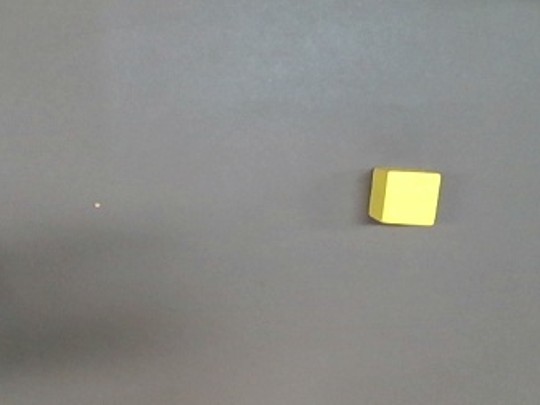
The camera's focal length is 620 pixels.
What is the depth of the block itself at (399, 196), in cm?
56.4
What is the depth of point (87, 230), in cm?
63.1
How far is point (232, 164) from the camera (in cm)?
61.4
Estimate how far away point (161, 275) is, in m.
0.641
